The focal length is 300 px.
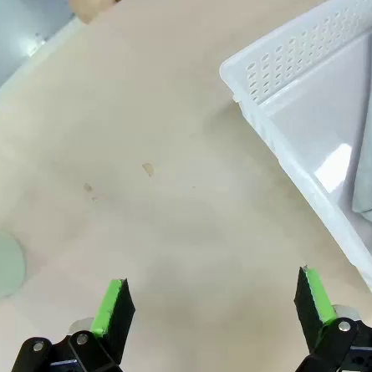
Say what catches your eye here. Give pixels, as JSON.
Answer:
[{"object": "basket", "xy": [289, 166]}]

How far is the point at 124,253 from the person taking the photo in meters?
0.257

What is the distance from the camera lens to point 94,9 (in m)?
0.392

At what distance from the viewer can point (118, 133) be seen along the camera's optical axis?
276 millimetres

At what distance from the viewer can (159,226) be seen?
255mm

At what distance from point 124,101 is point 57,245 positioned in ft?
0.502

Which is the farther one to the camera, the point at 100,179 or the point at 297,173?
the point at 100,179

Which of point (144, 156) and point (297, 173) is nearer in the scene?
point (297, 173)

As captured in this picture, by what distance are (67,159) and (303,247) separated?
232 millimetres

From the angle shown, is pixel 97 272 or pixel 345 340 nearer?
pixel 345 340

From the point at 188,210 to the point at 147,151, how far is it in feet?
0.210

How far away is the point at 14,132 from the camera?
30.3 centimetres

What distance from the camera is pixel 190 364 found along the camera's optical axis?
0.232 meters

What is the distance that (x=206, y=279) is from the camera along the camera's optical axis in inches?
9.48

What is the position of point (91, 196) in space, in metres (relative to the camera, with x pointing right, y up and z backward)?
(-0.087, -0.010, -0.271)

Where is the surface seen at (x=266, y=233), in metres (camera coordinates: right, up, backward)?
(0.065, -0.038, -0.237)

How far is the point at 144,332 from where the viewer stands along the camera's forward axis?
0.244 m

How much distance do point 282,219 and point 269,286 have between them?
5.6 cm
